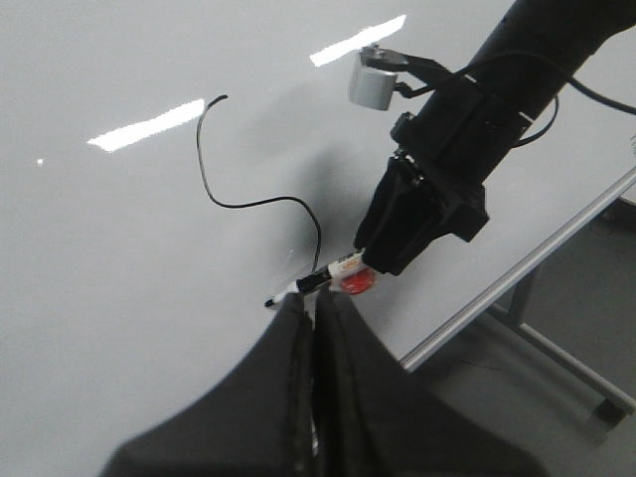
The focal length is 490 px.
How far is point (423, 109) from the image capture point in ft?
1.034

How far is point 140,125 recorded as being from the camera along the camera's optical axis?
335mm

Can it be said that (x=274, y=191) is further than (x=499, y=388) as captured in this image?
No

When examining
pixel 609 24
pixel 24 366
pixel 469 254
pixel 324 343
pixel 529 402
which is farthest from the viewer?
pixel 529 402

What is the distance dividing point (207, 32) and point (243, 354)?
0.797 feet

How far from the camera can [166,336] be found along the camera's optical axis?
34.8cm

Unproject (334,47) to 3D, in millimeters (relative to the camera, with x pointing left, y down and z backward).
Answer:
(-13, -142, -409)

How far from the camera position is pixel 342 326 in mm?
103

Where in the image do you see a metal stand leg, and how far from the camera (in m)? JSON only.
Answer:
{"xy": [557, 353], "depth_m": 1.276}

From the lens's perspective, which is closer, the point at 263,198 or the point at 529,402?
the point at 263,198

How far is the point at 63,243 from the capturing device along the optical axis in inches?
12.32

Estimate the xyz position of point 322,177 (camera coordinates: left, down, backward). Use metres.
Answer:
(-0.003, -0.033, -0.407)

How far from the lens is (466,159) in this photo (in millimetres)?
303

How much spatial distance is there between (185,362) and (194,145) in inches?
6.20

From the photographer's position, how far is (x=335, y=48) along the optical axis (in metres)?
0.410

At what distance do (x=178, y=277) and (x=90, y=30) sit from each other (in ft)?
0.571

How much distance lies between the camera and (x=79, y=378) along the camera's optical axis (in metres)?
0.320

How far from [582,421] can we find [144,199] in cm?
126.1
